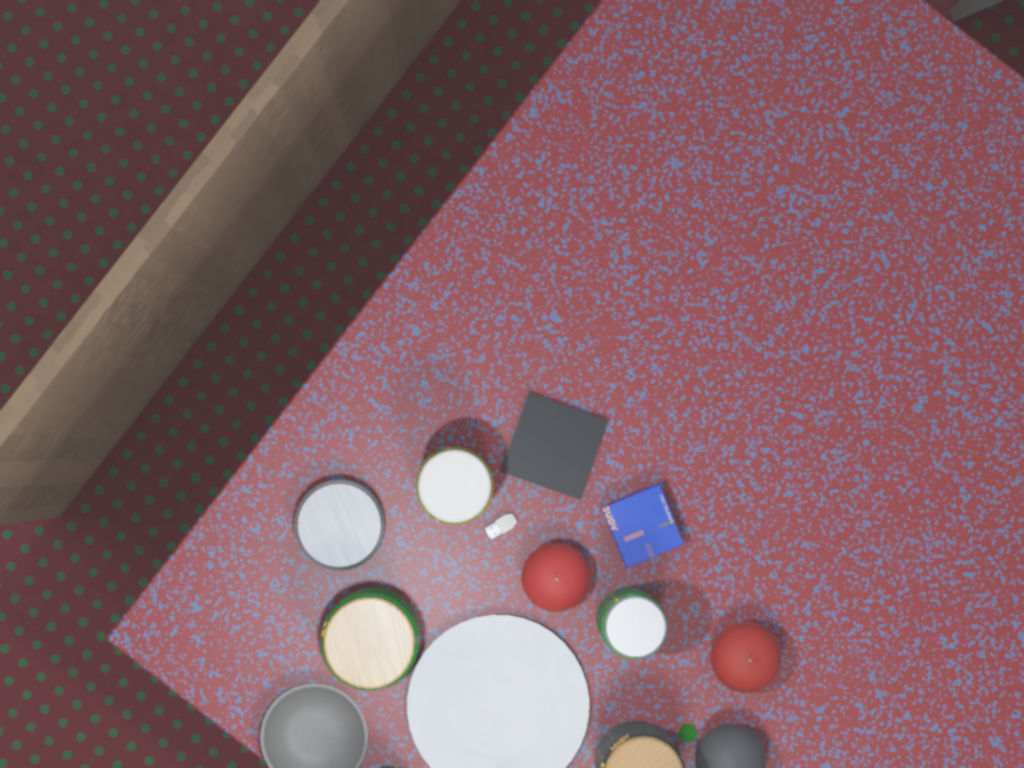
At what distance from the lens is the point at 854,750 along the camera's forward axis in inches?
111.01

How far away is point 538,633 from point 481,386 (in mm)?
239

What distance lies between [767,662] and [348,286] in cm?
98.4

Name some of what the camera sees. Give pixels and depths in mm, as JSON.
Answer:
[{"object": "tile", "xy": [554, 446], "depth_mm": 2814}, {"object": "coin", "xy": [687, 733], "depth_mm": 2816}]

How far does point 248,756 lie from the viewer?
3548 millimetres

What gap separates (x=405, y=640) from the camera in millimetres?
2685

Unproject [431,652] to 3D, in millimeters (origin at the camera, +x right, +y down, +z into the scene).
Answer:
(-76, 252, 2801)

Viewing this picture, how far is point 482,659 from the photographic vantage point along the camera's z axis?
2813 mm

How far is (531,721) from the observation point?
9.227ft

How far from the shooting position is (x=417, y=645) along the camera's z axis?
2704mm

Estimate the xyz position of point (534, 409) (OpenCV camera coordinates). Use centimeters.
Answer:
(2.1, 2.4, 281.5)

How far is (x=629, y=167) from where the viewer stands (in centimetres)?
283.1

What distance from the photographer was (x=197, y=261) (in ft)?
10.034

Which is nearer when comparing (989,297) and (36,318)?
(989,297)

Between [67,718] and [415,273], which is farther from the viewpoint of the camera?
[67,718]

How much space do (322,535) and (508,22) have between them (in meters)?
0.993

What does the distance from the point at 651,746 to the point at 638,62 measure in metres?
0.651

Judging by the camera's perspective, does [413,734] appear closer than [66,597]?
Yes
